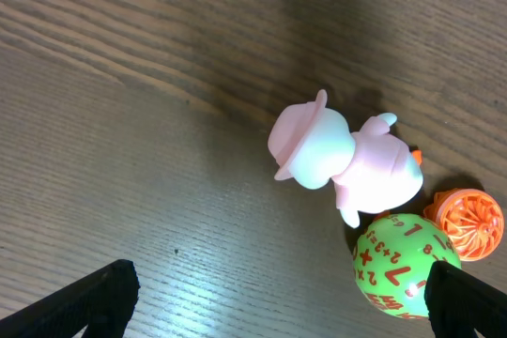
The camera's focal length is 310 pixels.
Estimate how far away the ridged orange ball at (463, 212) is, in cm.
22.1
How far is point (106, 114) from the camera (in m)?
0.21
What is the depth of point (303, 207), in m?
0.23
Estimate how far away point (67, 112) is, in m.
0.21
